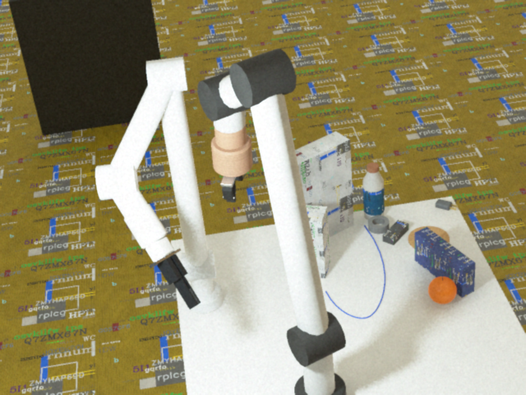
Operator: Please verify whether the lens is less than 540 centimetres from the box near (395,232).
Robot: Yep
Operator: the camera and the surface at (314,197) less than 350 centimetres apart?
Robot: Yep
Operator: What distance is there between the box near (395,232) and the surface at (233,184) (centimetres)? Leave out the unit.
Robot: 63
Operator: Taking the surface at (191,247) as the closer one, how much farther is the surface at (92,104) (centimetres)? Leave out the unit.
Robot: 207
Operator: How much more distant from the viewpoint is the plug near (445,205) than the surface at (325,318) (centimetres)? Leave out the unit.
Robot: 62
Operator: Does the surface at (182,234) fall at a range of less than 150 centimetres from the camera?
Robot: Nope
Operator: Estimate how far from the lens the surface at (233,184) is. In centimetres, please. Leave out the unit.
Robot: 195
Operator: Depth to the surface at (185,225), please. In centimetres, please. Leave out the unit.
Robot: 215
